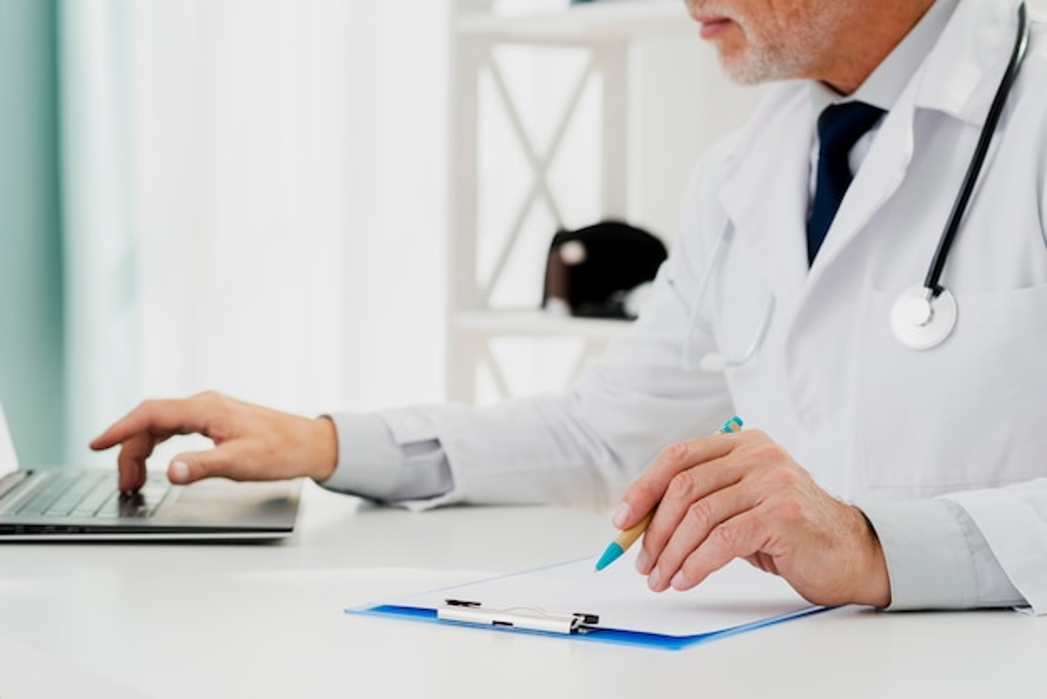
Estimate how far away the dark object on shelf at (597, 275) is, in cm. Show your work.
Opposite edges: (547, 258), (666, 257)
True span ≈ 11.8 cm
Apparent span = √((666 - 547)² + (258 - 257)²) = 119 px
Focal length ≈ 2670 px
Distance from the camera = focal length · true span / apparent span = 2670 · 11.8 / 119 = 264.8 cm
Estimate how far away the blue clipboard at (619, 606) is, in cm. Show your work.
Opposite edges: (350, 612), (827, 609)
True span ≈ 25.0 cm
Apparent span = √((827 - 350)² + (612 - 609)²) = 477 px
Distance from the camera = focal length · true span / apparent span = 2670 · 25.0 / 477 = 139.9 cm
